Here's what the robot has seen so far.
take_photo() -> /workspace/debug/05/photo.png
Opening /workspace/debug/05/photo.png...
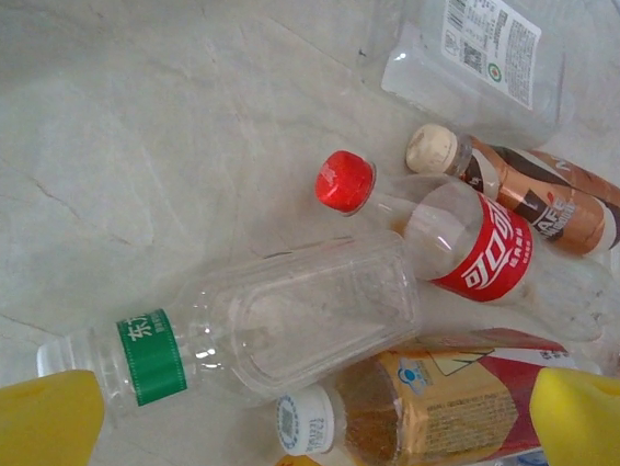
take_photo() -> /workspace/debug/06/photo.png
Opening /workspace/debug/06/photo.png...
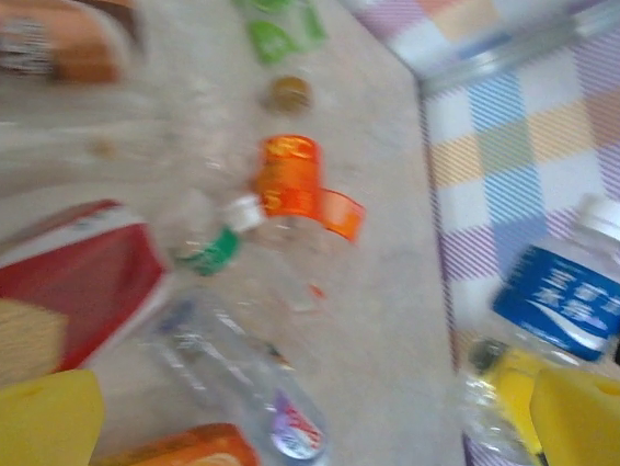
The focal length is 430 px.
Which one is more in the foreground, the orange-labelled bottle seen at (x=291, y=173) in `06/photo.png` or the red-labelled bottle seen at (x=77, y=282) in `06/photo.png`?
red-labelled bottle
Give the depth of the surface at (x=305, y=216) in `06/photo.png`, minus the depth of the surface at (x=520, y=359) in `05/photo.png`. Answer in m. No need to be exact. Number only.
0.10
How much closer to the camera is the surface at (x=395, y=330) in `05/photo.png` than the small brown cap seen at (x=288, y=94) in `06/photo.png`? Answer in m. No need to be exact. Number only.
0.19
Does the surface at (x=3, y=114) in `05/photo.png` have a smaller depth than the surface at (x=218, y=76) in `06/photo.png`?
Yep
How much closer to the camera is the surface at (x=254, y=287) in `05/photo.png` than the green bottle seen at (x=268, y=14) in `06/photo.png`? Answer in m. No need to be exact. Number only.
0.22
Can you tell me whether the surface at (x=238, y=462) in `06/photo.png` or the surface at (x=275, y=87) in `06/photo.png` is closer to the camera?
surface at (x=238, y=462) in `06/photo.png`
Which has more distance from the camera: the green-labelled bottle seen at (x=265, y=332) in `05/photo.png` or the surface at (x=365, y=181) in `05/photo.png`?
surface at (x=365, y=181) in `05/photo.png`
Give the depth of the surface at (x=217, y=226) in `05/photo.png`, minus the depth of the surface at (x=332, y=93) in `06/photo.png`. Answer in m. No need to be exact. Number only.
-0.31
